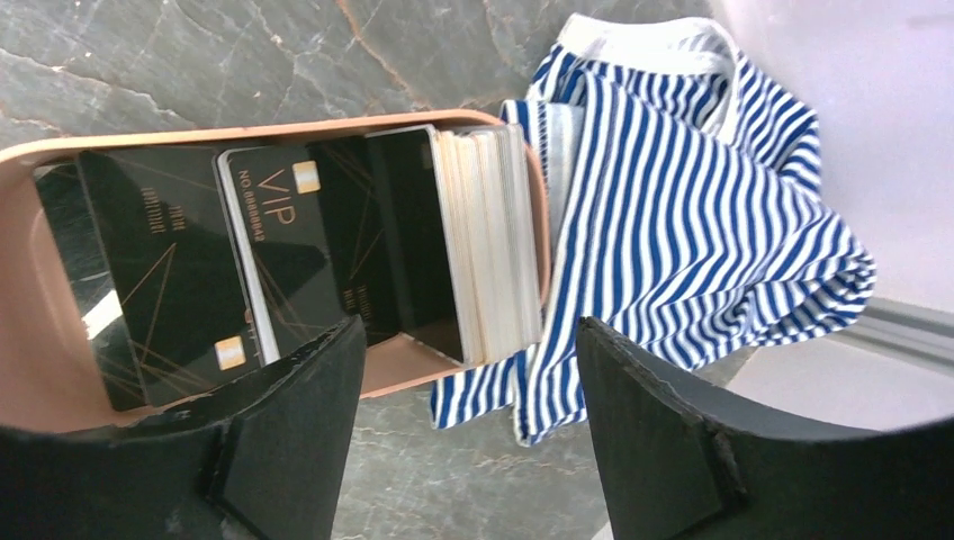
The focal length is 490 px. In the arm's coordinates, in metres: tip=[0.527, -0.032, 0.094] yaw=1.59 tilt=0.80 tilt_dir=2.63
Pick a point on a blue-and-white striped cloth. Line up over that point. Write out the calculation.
Blue-and-white striped cloth: pixel (710, 258)
Spot straight below the gripper: (410, 288)
Gap right in the picture ~ 0.148 m
Gap up in the picture ~ 0.003 m
Picture right, in the arm's axes = (cos(yaw), sin(yaw)) = (cos(1.59), sin(1.59)) = (-0.019, 1.000)
Picture up, in the arm's axes = (-sin(yaw), cos(yaw)) = (-1.000, -0.019)
Move = gap right * picture right + gap up * picture up = 0.148 * (-0.019, 1.000) + 0.003 * (-1.000, -0.019) = (-0.006, 0.148) m
Target = tip + move = (0.527, -0.032) + (-0.006, 0.148) = (0.521, 0.116) m
Distance to move = sqrt((-0.006)**2 + 0.148**2) = 0.148 m
Lined up before the move (within 0.02 m)? 0.148 >= 0.02, so no
